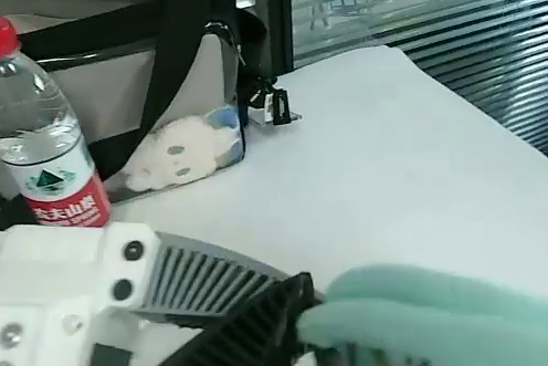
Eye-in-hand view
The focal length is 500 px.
Can you estimate how long the white plush toy at (183, 157) is?
Roughly 13 cm.
Estimate depth: the grey bag at (128, 41).
Roughly 43 cm.
